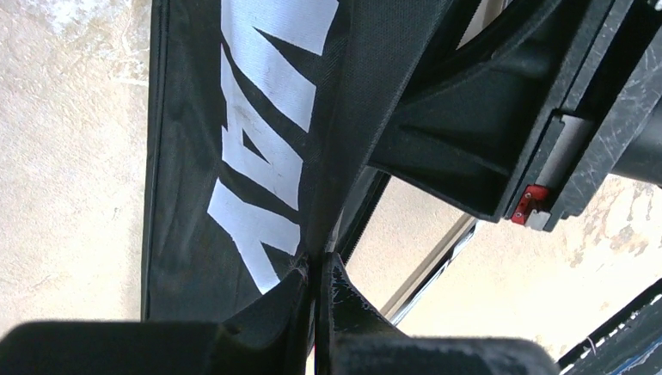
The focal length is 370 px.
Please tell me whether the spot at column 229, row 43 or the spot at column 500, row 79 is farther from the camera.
The spot at column 229, row 43.
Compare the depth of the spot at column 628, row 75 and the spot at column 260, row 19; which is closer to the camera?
The spot at column 628, row 75.
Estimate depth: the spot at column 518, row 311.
12.2 inches.
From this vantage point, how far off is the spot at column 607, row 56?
4.4 inches.
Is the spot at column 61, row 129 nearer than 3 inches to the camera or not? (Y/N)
N.
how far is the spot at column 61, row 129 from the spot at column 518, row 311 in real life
13.6 inches.
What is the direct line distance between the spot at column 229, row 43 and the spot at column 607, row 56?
5.8 inches.
